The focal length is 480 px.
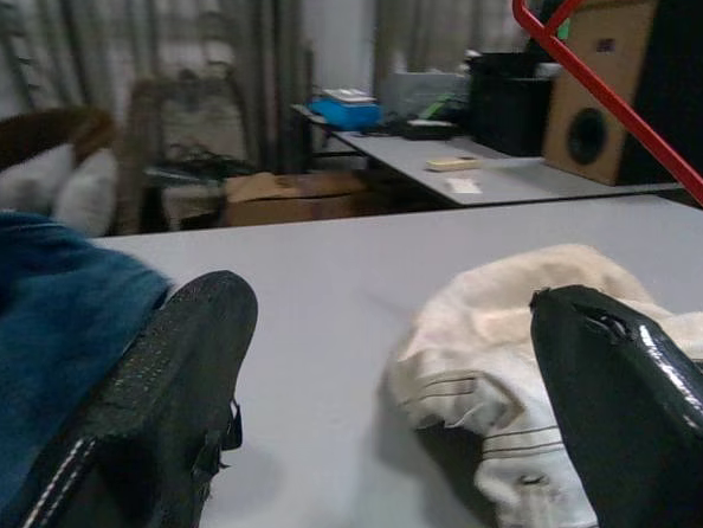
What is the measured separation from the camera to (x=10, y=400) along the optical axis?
0.27 metres

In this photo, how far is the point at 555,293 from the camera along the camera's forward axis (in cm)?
9.6

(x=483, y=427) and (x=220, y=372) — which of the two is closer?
(x=220, y=372)

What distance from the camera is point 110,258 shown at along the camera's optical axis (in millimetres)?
301

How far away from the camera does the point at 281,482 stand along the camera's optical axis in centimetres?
29.8

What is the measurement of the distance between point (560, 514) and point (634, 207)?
80.4cm

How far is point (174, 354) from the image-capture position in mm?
68

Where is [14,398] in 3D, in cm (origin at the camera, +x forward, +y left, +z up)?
(27.0, 18.9, -7.5)

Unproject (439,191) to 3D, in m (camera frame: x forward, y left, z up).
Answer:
(0.923, -0.170, 0.139)

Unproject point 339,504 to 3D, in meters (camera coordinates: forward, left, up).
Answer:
(0.284, 0.007, -0.143)

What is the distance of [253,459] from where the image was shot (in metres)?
0.32

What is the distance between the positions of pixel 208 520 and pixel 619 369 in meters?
0.27

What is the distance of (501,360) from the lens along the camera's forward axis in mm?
248

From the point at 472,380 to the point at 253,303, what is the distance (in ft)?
0.54

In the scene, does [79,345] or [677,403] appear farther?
[79,345]

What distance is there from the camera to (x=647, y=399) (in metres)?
0.07

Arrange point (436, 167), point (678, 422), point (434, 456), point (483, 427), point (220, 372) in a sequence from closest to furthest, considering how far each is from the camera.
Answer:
point (678, 422) → point (220, 372) → point (483, 427) → point (434, 456) → point (436, 167)

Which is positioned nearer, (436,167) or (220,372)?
(220,372)

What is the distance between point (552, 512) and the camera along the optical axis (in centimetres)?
19.9

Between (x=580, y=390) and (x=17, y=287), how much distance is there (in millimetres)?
322

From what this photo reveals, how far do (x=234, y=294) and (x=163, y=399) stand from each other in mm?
34

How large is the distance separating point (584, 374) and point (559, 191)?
0.95m

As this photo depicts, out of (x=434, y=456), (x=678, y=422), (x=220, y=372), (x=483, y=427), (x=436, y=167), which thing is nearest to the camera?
(x=678, y=422)
